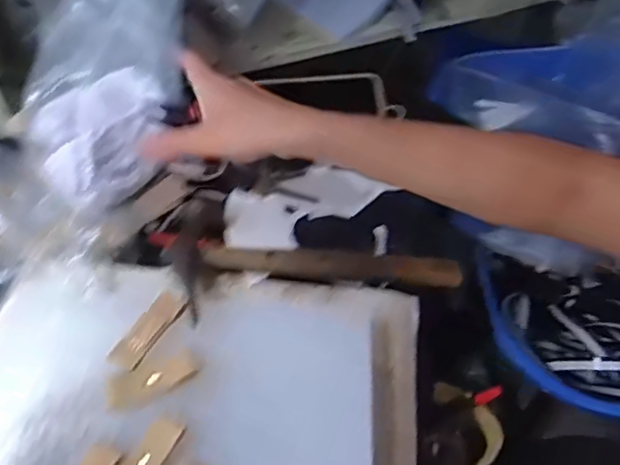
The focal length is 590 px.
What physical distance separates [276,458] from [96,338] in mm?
149

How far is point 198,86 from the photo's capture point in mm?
462

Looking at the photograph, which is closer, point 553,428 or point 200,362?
point 200,362

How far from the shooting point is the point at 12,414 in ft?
1.26

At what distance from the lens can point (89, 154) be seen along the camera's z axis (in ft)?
1.49

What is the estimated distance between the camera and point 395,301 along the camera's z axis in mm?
459

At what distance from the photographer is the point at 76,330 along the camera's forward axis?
0.41 m

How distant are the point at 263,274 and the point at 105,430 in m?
0.16

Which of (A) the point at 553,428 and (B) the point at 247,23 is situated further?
(A) the point at 553,428

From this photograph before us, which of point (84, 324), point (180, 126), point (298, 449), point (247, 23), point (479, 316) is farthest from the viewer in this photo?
point (247, 23)

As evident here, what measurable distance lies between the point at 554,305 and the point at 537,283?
29 mm

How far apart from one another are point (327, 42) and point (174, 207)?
274 millimetres

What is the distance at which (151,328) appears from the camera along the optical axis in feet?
1.35

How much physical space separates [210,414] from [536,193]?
0.846 feet

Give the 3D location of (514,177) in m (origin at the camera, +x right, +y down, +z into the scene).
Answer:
(0.140, -0.038, 0.405)

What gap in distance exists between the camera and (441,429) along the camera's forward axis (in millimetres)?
515

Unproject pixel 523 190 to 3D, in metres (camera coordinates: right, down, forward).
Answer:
(0.144, -0.028, 0.400)

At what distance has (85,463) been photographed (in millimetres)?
351

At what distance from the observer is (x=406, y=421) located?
15.96 inches

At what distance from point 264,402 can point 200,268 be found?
0.422ft

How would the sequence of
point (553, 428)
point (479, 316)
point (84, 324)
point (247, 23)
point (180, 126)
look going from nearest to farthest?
point (84, 324)
point (180, 126)
point (479, 316)
point (247, 23)
point (553, 428)

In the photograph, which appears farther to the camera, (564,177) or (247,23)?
(247,23)

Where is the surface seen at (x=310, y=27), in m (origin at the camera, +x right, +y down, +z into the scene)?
(0.001, -0.228, 0.659)
